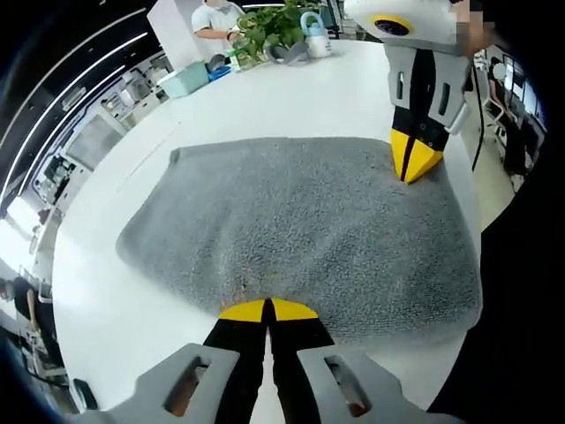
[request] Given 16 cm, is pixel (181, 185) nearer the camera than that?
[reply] No
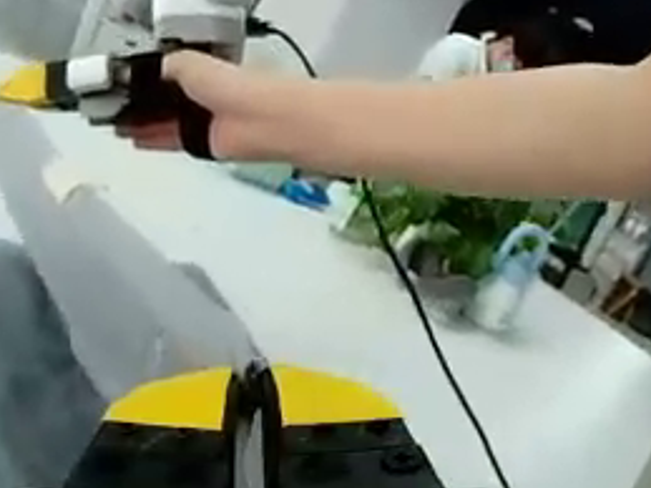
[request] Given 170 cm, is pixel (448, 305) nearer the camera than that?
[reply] Yes
